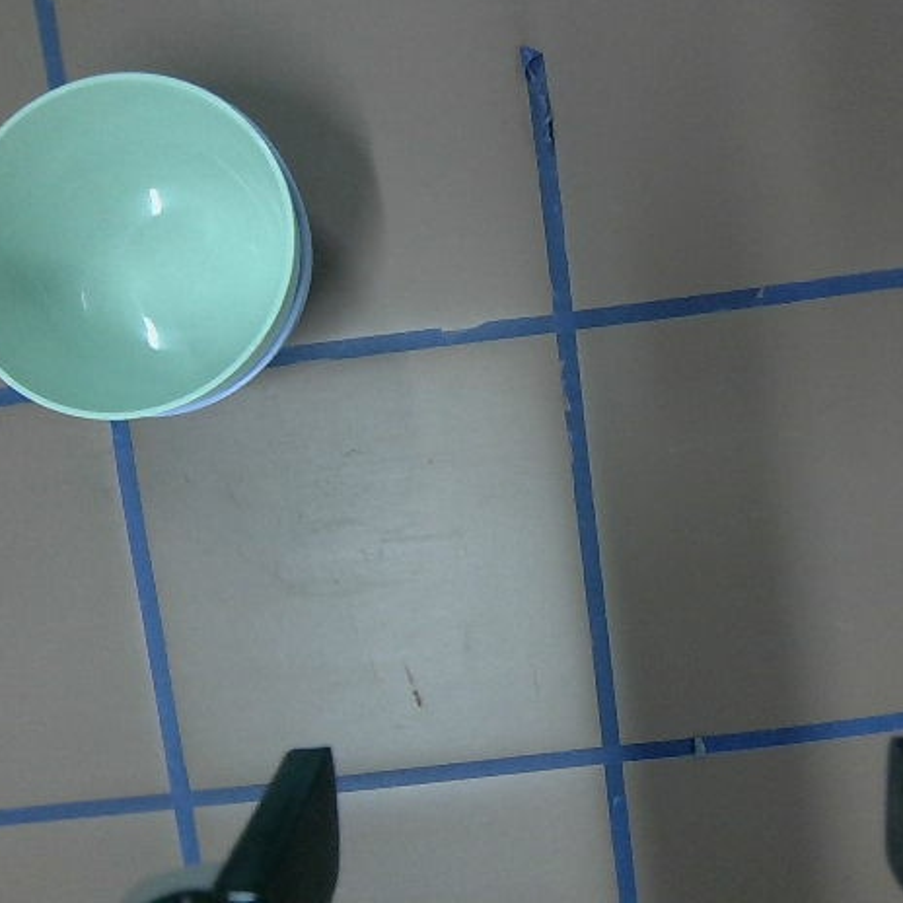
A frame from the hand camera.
1. Is the gap between the fingertips and the green bowl near column 119, row 242 smaller than 270 mm? Answer yes or no.
no
